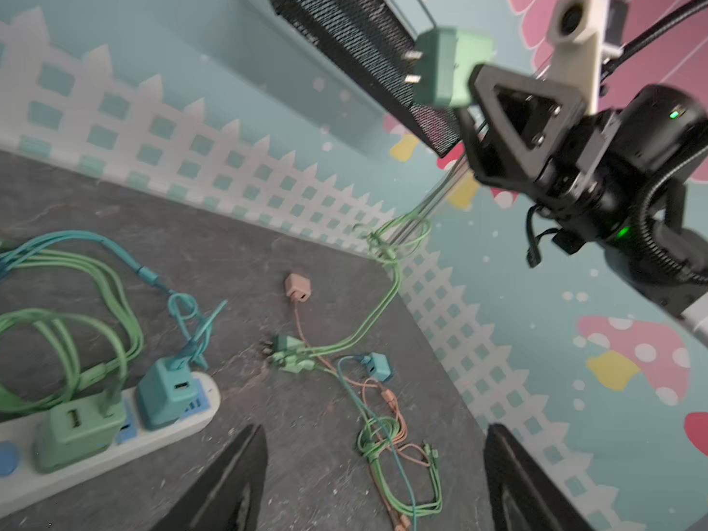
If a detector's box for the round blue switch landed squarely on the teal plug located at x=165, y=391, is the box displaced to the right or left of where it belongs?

Right

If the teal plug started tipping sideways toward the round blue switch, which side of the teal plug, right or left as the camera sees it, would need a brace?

Left

